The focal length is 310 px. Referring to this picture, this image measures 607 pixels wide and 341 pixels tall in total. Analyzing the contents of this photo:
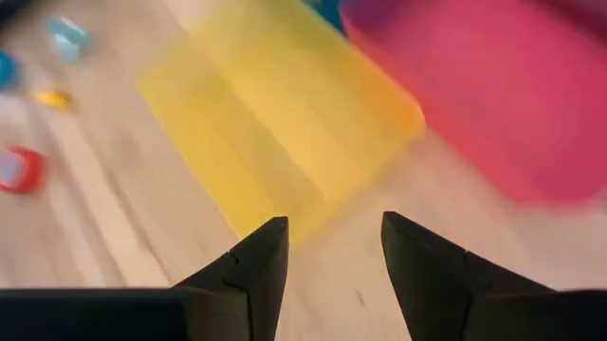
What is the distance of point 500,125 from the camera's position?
29.1cm

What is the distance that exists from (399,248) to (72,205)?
0.444 meters

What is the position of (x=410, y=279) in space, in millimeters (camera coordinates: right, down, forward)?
(29, 29, 83)

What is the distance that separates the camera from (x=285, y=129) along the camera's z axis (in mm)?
347

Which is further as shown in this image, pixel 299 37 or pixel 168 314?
pixel 299 37

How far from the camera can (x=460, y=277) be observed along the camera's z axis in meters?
0.062

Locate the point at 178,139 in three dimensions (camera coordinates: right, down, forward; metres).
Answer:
(-0.155, -0.040, 0.376)

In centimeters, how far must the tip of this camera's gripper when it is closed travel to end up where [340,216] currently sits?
20.2

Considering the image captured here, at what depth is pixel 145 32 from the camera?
1.428 ft

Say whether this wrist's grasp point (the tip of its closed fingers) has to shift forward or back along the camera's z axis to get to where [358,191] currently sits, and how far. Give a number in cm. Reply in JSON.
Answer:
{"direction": "forward", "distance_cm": 19.8}

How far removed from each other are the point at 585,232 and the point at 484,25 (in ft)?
0.725

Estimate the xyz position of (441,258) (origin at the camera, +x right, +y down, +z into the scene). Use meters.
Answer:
(0.031, 0.020, 0.070)

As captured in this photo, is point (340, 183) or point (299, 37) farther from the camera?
point (299, 37)

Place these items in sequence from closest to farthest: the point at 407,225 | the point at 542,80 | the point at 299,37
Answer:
1. the point at 407,225
2. the point at 542,80
3. the point at 299,37

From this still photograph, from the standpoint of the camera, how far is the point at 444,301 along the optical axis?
67mm

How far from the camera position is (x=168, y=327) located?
1.42 inches

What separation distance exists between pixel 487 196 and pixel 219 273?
28.6 cm

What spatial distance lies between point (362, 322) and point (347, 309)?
0.057 feet

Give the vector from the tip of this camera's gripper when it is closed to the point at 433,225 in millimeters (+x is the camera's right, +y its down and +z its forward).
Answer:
(110, 32, 176)

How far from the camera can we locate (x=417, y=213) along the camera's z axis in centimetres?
29.1

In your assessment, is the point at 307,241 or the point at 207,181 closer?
the point at 307,241

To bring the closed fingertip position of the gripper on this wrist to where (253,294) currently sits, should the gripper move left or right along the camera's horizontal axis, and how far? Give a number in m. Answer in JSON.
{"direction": "left", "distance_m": 0.021}

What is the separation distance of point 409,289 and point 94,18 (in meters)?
0.586

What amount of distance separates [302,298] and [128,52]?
1.337 feet

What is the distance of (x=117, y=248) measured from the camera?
35.9 cm

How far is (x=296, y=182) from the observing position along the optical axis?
0.327 metres

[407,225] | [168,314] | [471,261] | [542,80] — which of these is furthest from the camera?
[542,80]
